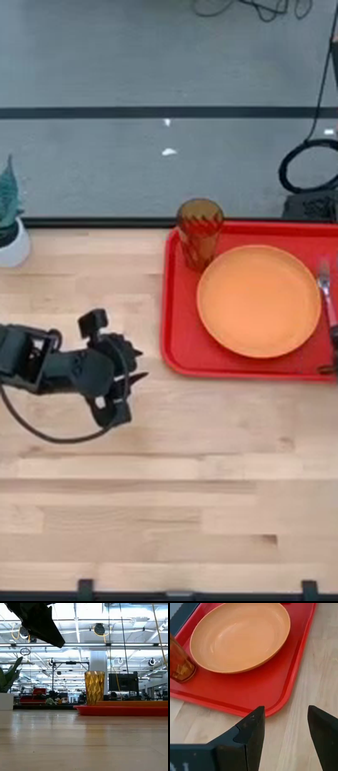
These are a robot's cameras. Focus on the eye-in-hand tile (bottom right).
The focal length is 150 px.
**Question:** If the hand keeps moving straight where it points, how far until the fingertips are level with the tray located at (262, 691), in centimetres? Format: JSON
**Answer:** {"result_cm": 19.5}

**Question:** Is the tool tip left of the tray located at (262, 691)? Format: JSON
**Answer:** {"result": false}

